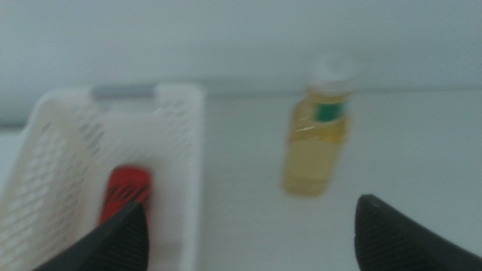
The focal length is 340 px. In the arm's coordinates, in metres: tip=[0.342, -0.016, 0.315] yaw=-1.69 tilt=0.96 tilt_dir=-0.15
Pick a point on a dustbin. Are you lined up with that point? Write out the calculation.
Dustbin: pixel (181, 150)
Where the gripper would land if lowered straight down: below the picture
Offset right in the picture ~ -0.078 m
Offset up in the picture ~ 0.202 m
Picture right, in the arm's axes = (cos(yaw), sin(yaw)) = (cos(-1.69), sin(-1.69)) = (-0.119, -0.993)
Picture up, in the arm's axes = (-sin(yaw), cos(yaw)) = (0.993, -0.119)
Move = offset right * picture right + offset up * picture up = -0.078 * (-0.119, -0.993) + 0.202 * (0.993, -0.119) = (0.210, 0.053) m
Goal = tip + move = (0.342, -0.016) + (0.210, 0.053) = (0.552, 0.037) m
Length of the move = sqrt(0.210**2 + 0.053**2) = 0.217 m
Lined up (within 0.02 m)? 0.217 >= 0.02, so no
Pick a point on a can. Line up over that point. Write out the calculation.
Can: pixel (126, 193)
Where the gripper would land if lowered straight down: below the picture
Offset right in the picture ~ -0.140 m
Offset up in the picture ~ 0.140 m
Picture right, in the arm's axes = (cos(yaw), sin(yaw)) = (cos(-1.69), sin(-1.69)) = (-0.119, -0.993)
Picture up, in the arm's axes = (-sin(yaw), cos(yaw)) = (0.993, -0.119)
Move = offset right * picture right + offset up * picture up = -0.140 * (-0.119, -0.993) + 0.140 * (0.993, -0.119) = (0.156, 0.122) m
Goal = tip + move = (0.342, -0.016) + (0.156, 0.122) = (0.498, 0.106) m
Length of the move = sqrt(0.156**2 + 0.122**2) = 0.198 m
Lined up before moving (within 0.02 m)? 0.198 >= 0.02, so no
